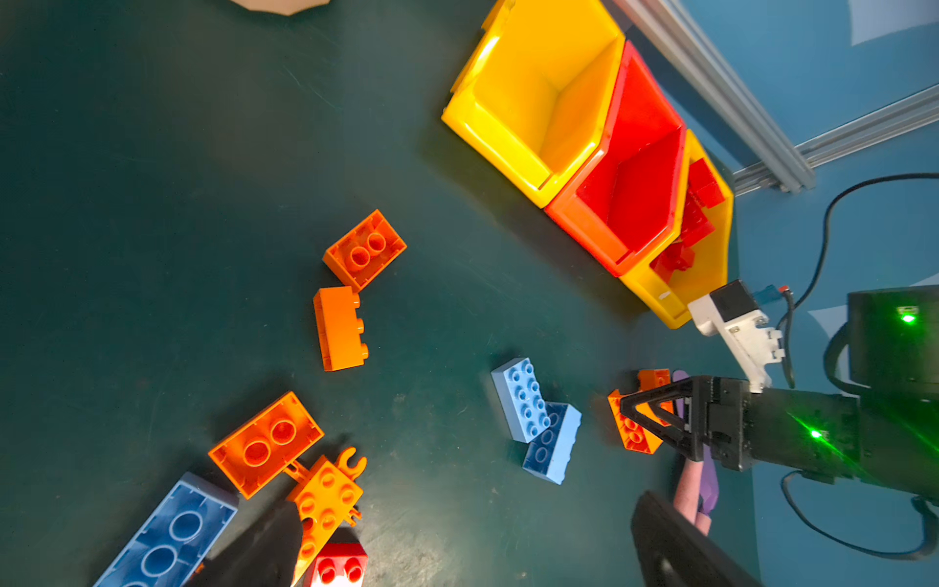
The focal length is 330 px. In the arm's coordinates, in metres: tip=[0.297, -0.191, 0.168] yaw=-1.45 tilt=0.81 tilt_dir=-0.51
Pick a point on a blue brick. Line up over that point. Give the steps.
Blue brick: pixel (549, 449)
Where the gripper would land: (337, 437)
Offset right in the image ≈ 0.175 m
Offset up in the image ≈ -0.022 m
Image right, in the arm's axes = (cos(yaw), sin(yaw)) = (cos(-1.45), sin(-1.45)) = (0.121, -0.993)
Image up, in the arm's axes = (-sin(yaw), cos(yaw)) = (0.993, 0.121)
Move = offset right × image right + offset up × image up = 0.175 × (0.121, -0.993) + (-0.022) × (0.993, 0.121) = (-0.001, -0.176) m
Goal = tip + move = (0.297, -0.191) + (-0.001, -0.176) = (0.296, -0.367) m
Distance to move = √((-0.001)² + (-0.176)²) = 0.176 m
Already lined up (within 0.02 m)? 0.176 ≥ 0.02, so no
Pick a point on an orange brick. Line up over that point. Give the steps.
Orange brick: pixel (259, 449)
Where the gripper would land: (337, 437)
Offset right in the image ≈ -0.046 m
Offset up in the image ≈ 0.000 m
Image right, in the arm's axes = (cos(yaw), sin(yaw)) = (cos(-1.45), sin(-1.45)) = (0.121, -0.993)
Image up, in the arm's axes = (-sin(yaw), cos(yaw)) = (0.993, 0.121)
Move = offset right × image right + offset up × image up = -0.046 × (0.121, -0.993) + 0.000 × (0.993, 0.121) = (-0.006, 0.046) m
Goal = tip + move = (0.297, -0.191) + (-0.006, 0.046) = (0.291, -0.145) m
Distance to move = √((-0.006)² + 0.046²) = 0.046 m
Already lined up (within 0.02 m)? 0.046 ≥ 0.02, so no
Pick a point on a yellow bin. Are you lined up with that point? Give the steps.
Yellow bin: pixel (533, 88)
Where the gripper would land: (337, 437)
Offset right in the image ≈ 0.184 m
Offset up in the image ≈ 0.328 m
Image right, in the arm's axes = (cos(yaw), sin(yaw)) = (cos(-1.45), sin(-1.45)) = (0.121, -0.993)
Image up, in the arm's axes = (-sin(yaw), cos(yaw)) = (0.993, 0.121)
Move = offset right × image right + offset up × image up = 0.184 × (0.121, -0.993) + 0.328 × (0.993, 0.121) = (0.348, -0.143) m
Goal = tip + move = (0.297, -0.191) + (0.348, -0.143) = (0.645, -0.334) m
Distance to move = √(0.348² + (-0.143)²) = 0.376 m
Lined up (within 0.02 m)? 0.376 ≥ 0.02, so no
